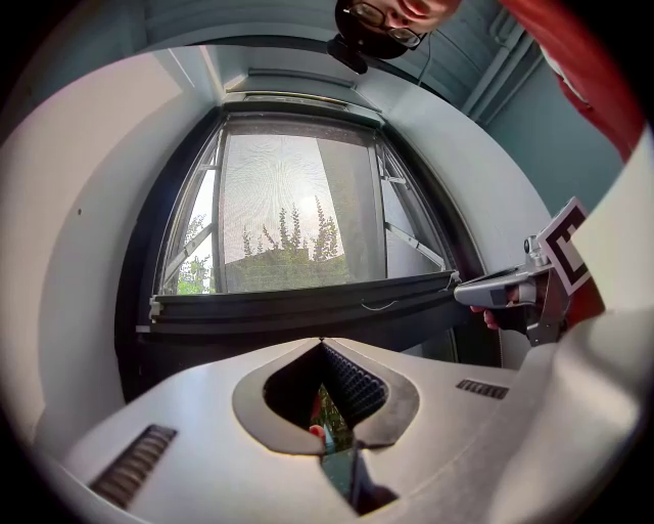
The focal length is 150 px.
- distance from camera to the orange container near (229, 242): no orange container in this image
- point (423, 163) camera depth: 17.6 in
- point (346, 303) camera range: 9.3 in
- insect screen pixel: (297, 206)
